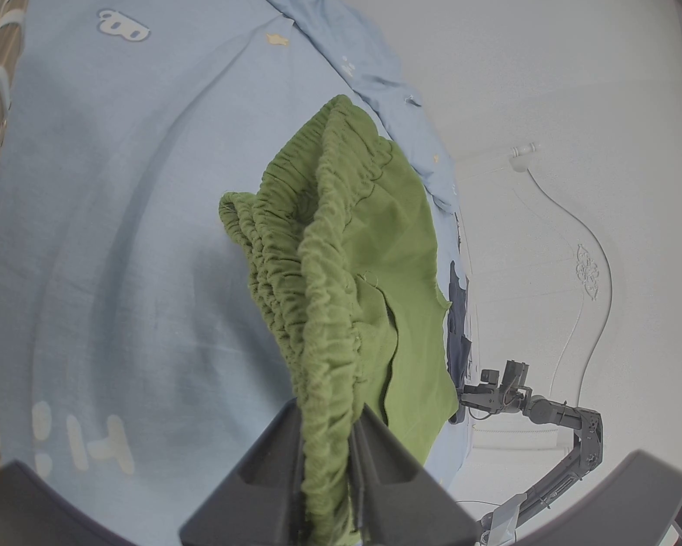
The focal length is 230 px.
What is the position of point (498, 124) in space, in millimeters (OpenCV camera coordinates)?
(992, -932, 1102)

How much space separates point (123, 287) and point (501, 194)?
132.2cm

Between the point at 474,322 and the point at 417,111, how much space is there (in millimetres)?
828

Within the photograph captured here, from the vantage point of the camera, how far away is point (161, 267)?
0.090 m

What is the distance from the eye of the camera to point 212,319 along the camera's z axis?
0.354ft

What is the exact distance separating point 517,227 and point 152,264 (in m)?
1.213

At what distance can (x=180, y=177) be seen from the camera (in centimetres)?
10.3

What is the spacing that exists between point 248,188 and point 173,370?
0.121m

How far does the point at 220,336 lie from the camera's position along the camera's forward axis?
10.9cm

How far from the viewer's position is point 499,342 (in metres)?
0.794

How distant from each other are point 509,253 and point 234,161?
1.103 m

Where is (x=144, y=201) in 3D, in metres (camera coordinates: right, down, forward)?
(-0.097, -0.037, 0.086)

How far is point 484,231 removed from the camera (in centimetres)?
97.4

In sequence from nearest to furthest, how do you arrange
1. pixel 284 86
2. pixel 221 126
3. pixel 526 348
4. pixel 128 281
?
pixel 128 281 < pixel 221 126 < pixel 284 86 < pixel 526 348

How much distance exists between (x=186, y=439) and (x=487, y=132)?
173.2 centimetres

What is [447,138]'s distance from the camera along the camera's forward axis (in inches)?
52.51

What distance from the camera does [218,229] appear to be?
0.120 metres

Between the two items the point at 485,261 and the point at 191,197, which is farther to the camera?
the point at 485,261

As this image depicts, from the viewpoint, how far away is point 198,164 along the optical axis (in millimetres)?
113

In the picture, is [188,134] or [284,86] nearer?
[188,134]

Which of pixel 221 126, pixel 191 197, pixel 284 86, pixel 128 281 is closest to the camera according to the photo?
pixel 128 281

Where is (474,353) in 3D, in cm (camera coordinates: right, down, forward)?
(56.8, 33.1, 84.5)

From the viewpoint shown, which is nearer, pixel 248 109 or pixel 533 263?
pixel 248 109
